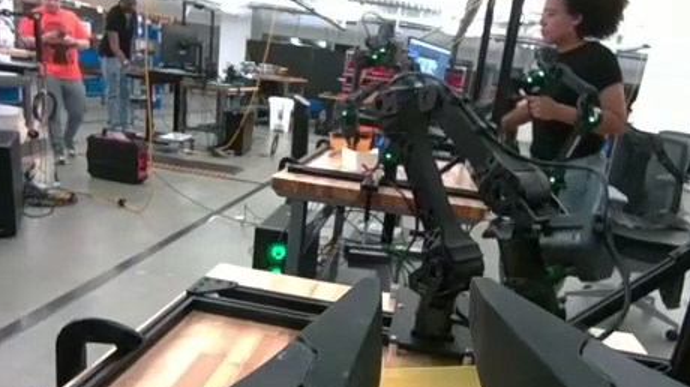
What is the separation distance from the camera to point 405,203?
172.5 cm

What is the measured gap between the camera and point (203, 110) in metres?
6.037

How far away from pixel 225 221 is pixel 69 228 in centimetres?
105.0

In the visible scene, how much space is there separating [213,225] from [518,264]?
3475mm

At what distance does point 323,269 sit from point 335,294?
74.64 inches

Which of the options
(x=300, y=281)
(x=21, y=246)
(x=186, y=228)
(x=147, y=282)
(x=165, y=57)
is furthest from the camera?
(x=165, y=57)

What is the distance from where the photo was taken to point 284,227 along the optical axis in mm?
2321

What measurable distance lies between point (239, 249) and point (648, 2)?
14.413 ft

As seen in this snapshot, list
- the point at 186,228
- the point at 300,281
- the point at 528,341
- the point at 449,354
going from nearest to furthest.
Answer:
the point at 528,341, the point at 449,354, the point at 300,281, the point at 186,228

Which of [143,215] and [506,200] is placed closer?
[506,200]

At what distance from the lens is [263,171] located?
5.563 m

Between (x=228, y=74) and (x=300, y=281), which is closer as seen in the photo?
(x=300, y=281)

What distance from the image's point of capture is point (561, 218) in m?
0.543

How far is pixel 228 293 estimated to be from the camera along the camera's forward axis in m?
0.794

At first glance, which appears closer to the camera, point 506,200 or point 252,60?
point 506,200

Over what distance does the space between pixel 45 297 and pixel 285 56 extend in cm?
372.7

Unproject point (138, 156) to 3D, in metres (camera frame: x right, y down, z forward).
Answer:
(-1.862, -0.328, 4.594)

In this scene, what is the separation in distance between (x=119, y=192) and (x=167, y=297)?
2.109 m

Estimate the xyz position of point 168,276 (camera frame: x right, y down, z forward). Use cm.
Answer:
(-101.6, 48.6, 288.8)

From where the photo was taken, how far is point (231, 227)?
12.551 ft

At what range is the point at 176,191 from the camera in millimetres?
4582

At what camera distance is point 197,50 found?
5489 mm

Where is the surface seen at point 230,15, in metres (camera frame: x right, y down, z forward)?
(-1.257, -1.965, 5.586)
